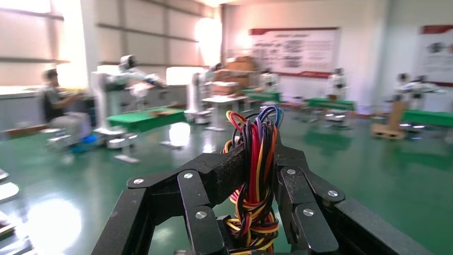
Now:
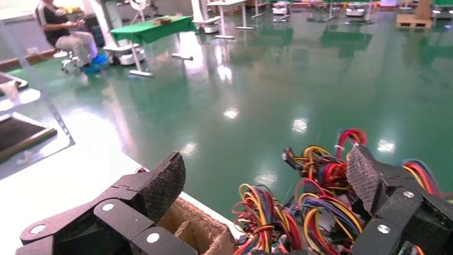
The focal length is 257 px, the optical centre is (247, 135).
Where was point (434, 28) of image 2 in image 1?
[404, 139]
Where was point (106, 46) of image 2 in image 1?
[99, 129]
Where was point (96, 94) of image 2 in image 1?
[75, 176]
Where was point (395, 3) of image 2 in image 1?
[369, 113]
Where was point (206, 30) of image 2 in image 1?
[198, 121]
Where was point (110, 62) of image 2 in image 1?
[98, 144]
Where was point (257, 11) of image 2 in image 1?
[248, 107]
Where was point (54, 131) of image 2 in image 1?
[12, 231]
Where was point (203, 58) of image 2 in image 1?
[191, 148]
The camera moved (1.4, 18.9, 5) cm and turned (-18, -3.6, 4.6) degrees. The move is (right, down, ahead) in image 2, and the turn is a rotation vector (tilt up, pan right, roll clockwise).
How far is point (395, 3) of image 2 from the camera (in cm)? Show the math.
Same point in image 1: (369, 113)
Lens distortion: small
Without the rotation = (369, 113) rotated by (18, 3.6, -4.6) degrees = (396, 12)
Parallax in y = 12 - 3 = 9 px, too small to triangulate
Depth by eye ≈ 576.1 cm
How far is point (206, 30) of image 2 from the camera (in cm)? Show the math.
Same point in image 1: (198, 121)
Lens distortion: small
Without the rotation = (198, 121) rotated by (18, 3.6, -4.6) degrees = (208, 40)
Parallax in y = 40 - 30 = 10 px
Pixels from centre = 40 - 135 = -95 px
Depth = (focal length · move down - pixels from centre · move ahead) / parallax = (257 · 18.9 - (-95) · 5) / 10 = (4857.3 - (-475)) / 10 = 5332.3 / 10 = 533.2 cm
